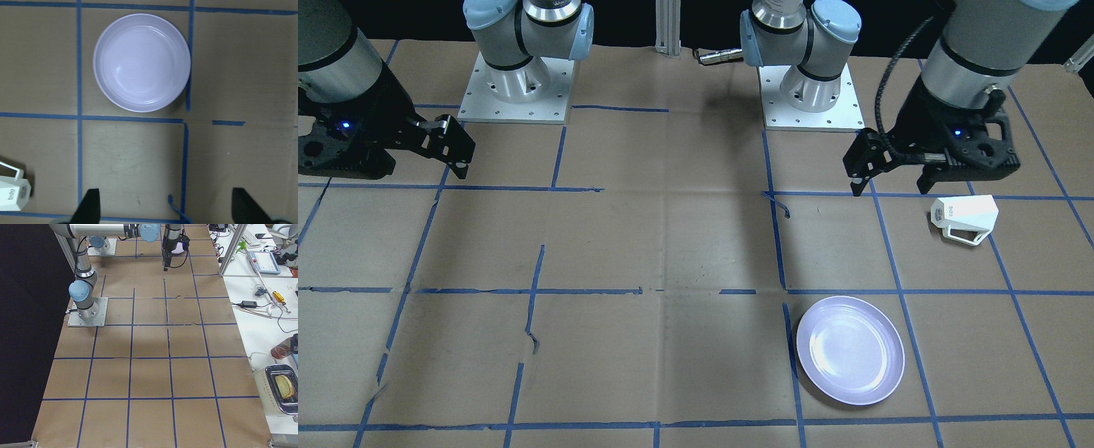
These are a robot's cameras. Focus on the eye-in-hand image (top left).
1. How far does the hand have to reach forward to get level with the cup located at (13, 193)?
About 27.2 centimeters along the axis.
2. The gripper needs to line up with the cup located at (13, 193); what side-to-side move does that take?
That's 29.7 centimeters left.
